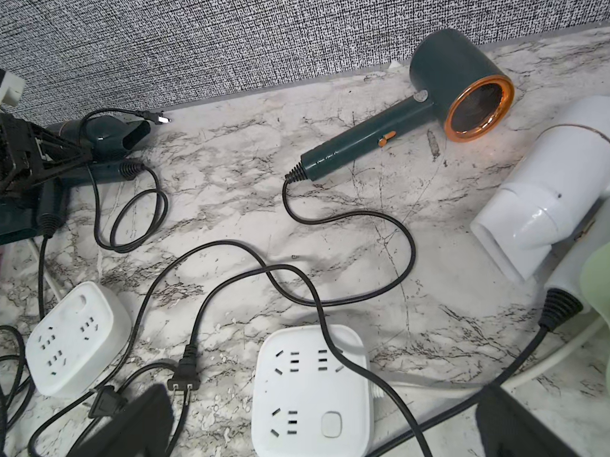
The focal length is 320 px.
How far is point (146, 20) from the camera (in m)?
0.494
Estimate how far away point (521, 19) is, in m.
0.425
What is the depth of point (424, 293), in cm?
30.3
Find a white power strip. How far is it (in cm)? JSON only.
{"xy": [306, 422], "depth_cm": 24.8}
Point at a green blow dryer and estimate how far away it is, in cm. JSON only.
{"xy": [449, 75], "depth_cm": 33.7}
